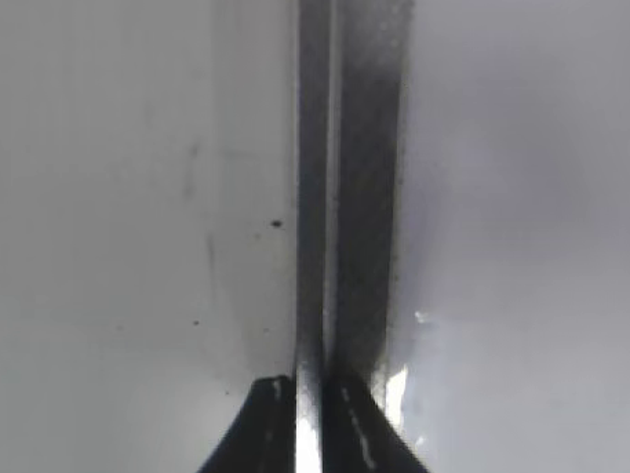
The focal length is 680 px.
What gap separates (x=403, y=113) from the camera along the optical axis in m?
0.104

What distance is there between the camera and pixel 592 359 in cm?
11.8

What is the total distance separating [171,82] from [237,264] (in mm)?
31

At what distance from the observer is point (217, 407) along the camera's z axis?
12.2cm

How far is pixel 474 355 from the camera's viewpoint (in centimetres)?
11.7

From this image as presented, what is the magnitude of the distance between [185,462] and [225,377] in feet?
0.068

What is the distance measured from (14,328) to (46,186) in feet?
0.089

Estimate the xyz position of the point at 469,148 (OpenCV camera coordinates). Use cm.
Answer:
(2.4, -1.3, 10.6)

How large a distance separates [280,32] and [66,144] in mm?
37

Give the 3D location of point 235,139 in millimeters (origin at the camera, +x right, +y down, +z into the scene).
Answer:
(-12, -15, 104)

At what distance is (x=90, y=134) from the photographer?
0.341ft

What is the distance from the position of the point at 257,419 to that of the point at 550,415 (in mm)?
55

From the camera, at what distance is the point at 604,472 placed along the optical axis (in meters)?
0.126

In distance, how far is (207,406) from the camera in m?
0.121

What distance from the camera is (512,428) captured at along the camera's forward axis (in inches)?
4.81

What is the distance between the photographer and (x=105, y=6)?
0.098 metres

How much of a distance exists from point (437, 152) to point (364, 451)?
0.046 metres

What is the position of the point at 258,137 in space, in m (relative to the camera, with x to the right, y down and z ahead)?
(-0.009, -0.015, 0.104)
